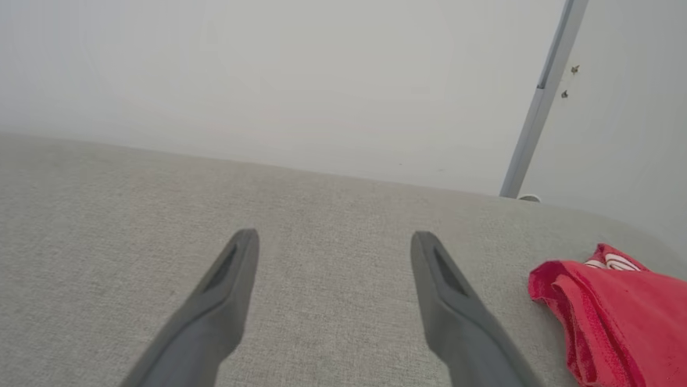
What distance is the garment at (x=681, y=356) from the camera at? Say it as you would aloud.
Two hundred thirty-one millimetres.

What distance is the surface at (x=456, y=163) from the camera at? Say it as you would aloud.
Six hundred twenty-five millimetres.

What distance is the surface at (x=166, y=140) from the camera at? Say it as you would aloud.
Six hundred twenty-eight millimetres.

What distance is the surface at (x=346, y=378) from the camera at? Say it as you would aloud.
Two hundred twenty-seven millimetres.

What distance is the surface at (x=326, y=289) from the camera at? Say it as you would aloud.
Two hundred seventy-nine millimetres.

